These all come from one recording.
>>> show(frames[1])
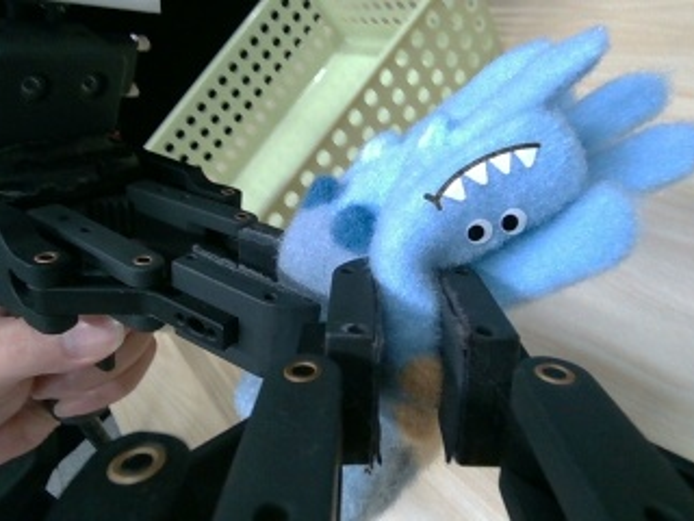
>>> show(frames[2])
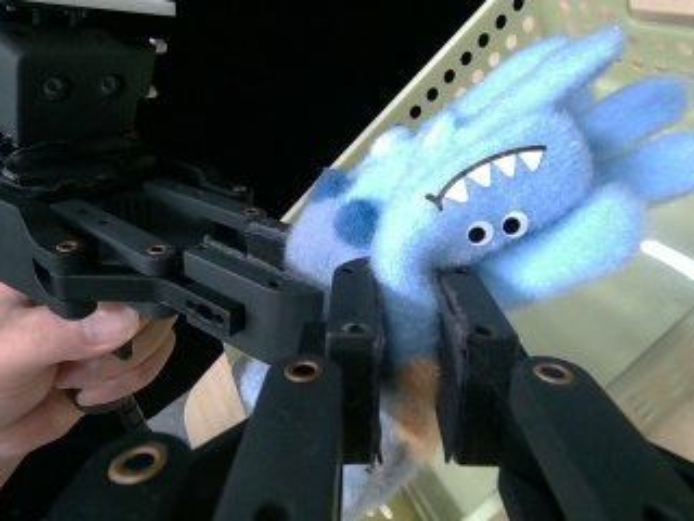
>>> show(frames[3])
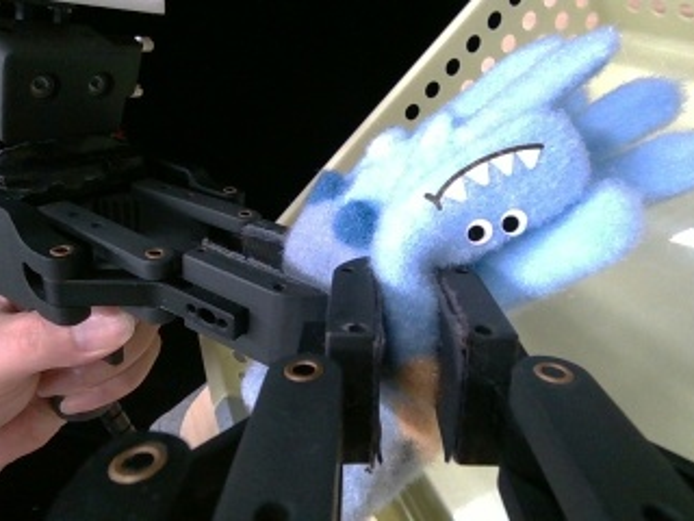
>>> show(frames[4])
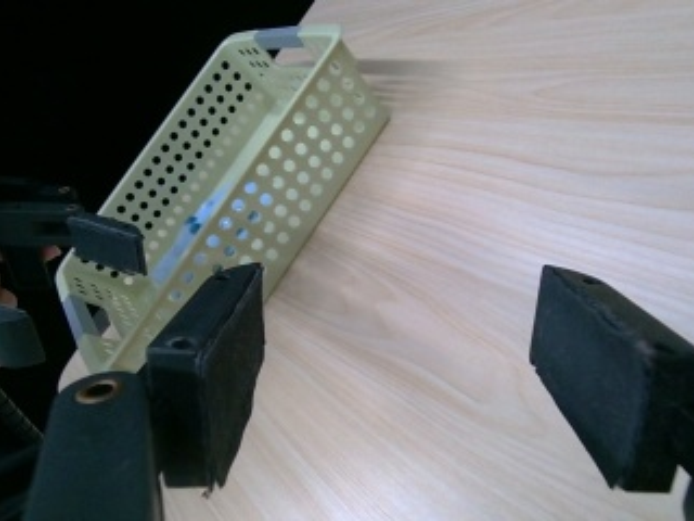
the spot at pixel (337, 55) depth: 33.2 centimeters
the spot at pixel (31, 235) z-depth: 23.3 centimeters
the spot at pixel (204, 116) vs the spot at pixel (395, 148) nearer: the spot at pixel (395, 148)
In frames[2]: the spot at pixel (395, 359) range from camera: 9.0 centimeters
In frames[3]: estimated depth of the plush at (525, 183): 8.7 centimeters
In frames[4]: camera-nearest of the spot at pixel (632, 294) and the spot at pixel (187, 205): the spot at pixel (632, 294)
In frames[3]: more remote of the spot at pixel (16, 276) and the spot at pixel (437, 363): the spot at pixel (16, 276)
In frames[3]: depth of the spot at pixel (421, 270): 9.4 centimeters
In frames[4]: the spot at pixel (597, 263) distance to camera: 22.7 centimeters
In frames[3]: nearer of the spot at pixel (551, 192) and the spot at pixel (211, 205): the spot at pixel (551, 192)
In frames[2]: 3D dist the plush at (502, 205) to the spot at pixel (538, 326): 18.7 centimeters
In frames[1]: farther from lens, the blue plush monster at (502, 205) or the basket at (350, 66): the basket
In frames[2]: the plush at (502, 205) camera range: 8.7 centimeters
